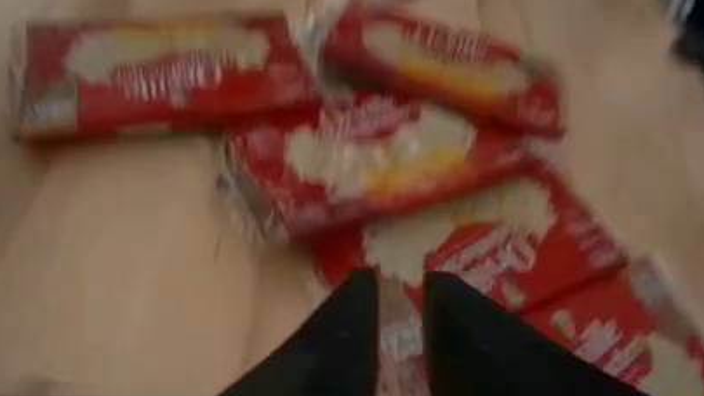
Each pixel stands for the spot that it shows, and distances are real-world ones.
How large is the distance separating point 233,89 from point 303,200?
90 mm

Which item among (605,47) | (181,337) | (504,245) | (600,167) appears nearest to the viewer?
(181,337)

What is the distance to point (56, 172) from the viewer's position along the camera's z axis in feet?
0.945

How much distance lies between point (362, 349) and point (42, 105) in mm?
289

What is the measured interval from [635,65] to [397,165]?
26.6 cm

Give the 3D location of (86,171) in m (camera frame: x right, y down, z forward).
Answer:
(-0.138, -0.014, 0.293)

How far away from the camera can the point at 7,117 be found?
30.4 centimetres

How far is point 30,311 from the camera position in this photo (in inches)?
9.50

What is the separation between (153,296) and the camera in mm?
257

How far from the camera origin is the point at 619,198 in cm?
35.9

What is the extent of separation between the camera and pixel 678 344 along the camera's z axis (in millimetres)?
293

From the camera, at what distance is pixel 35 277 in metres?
0.251

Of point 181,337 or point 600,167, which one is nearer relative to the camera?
point 181,337

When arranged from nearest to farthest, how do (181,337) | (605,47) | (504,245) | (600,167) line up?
(181,337) → (504,245) → (600,167) → (605,47)

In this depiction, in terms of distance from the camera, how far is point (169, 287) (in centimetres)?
26.1

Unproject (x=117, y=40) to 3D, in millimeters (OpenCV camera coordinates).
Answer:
(-144, -97, 347)

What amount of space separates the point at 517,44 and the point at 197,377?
0.349 meters

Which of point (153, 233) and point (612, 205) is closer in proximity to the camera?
point (153, 233)

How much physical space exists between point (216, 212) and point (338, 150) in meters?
0.076

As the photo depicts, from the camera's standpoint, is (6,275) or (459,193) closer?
(6,275)

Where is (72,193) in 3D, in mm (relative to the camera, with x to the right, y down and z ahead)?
(-140, -2, 283)

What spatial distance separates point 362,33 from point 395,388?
0.233 metres

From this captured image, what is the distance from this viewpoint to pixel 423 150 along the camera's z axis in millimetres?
330
